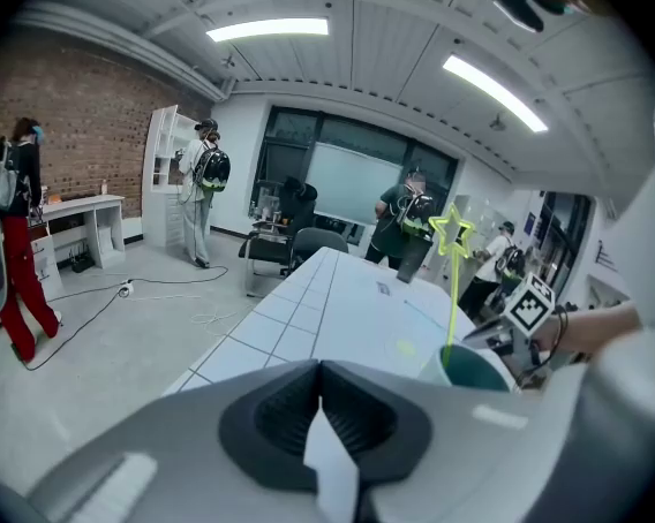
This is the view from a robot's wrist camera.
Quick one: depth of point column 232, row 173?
roughly 2.70 metres
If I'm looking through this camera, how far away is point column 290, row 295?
roughly 0.35 metres
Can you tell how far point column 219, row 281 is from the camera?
roughly 1.62 metres
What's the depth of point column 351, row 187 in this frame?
roughly 3.00 metres
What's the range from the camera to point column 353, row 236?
roughly 3.23 metres
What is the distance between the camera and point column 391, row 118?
roughly 2.25 metres
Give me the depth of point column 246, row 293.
roughly 1.53 metres
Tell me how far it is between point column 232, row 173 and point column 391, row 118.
roughly 2.81 metres
